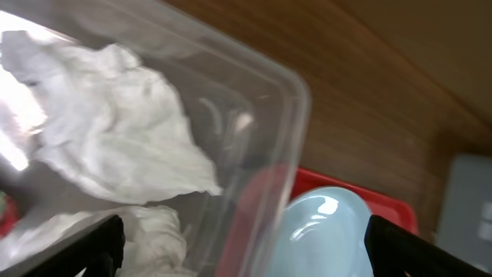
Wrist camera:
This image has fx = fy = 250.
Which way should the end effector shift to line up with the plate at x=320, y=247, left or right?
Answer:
right
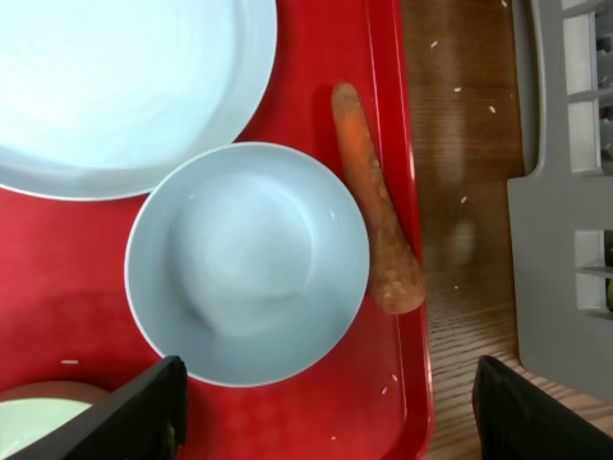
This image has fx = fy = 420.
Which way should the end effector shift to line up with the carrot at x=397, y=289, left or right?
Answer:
right
